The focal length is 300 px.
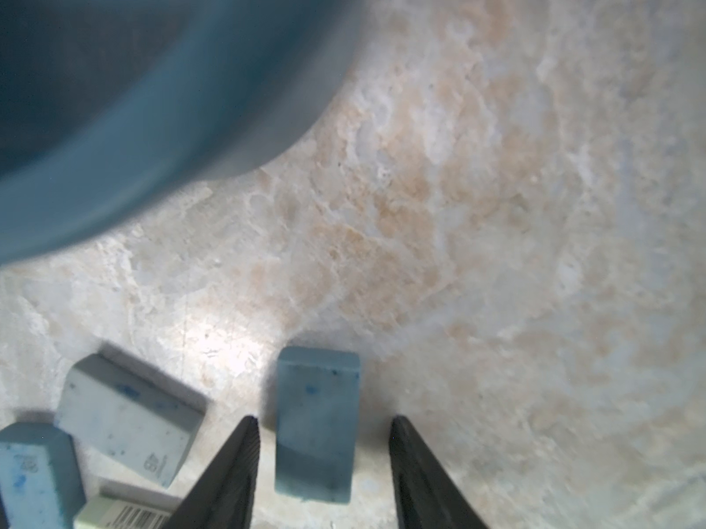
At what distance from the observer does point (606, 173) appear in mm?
84

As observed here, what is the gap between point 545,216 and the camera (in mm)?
87

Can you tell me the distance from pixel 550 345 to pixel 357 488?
7.8 cm

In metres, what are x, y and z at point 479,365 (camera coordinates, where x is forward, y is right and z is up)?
(0.096, 0.038, -0.029)

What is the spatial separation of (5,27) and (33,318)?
0.274ft

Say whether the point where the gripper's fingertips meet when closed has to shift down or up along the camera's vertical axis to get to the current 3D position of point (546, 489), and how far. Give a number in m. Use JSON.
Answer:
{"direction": "down", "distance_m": 0.018}

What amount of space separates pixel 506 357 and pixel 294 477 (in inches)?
2.94

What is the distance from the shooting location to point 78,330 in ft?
0.312

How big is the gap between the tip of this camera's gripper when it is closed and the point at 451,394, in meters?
0.041

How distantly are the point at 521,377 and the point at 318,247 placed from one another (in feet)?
0.238

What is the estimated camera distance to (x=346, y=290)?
3.60 inches

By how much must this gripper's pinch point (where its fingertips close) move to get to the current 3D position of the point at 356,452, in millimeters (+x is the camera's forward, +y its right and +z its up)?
(8, 9, -10)

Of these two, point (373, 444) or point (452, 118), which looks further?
point (373, 444)

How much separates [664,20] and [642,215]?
0.042 m

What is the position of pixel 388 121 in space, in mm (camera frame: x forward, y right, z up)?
(82, 9, 36)

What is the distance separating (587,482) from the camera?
103 mm

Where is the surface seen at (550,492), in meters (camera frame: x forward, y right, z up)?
(0.104, 0.064, -0.070)

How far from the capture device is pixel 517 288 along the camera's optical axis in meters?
0.091

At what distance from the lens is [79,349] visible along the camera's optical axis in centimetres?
9.7

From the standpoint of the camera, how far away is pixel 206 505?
0.059 m

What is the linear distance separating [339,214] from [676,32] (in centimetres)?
8.9

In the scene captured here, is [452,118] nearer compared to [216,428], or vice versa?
[452,118]

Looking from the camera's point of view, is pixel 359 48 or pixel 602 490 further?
pixel 602 490

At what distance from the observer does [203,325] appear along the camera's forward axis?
0.309 feet

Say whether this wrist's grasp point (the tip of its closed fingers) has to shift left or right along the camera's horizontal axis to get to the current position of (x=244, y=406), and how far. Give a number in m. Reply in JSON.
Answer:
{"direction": "left", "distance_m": 0.029}
